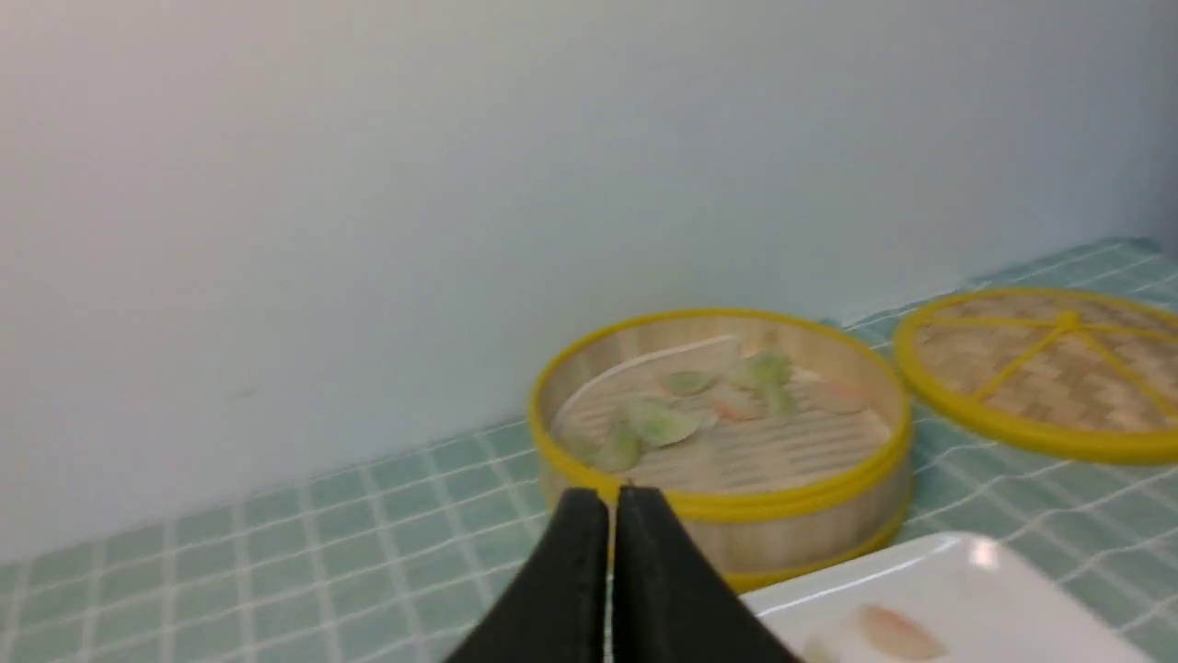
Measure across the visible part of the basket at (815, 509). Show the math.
Real size ~ 23.0 cm
Opposite edges: (537, 450), (907, 450)
Apparent size = 907 - 537 = 370 px
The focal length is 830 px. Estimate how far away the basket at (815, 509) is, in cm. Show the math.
Depth = focal length * real size / apparent size = 830 * 23.0 / 370 = 51.6 cm
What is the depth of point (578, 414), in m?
0.620
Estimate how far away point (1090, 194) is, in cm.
86.5
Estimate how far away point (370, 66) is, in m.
0.532
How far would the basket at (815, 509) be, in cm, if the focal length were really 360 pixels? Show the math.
Depth = focal length * real size / apparent size = 360 * 23.0 / 370 = 22.4 cm
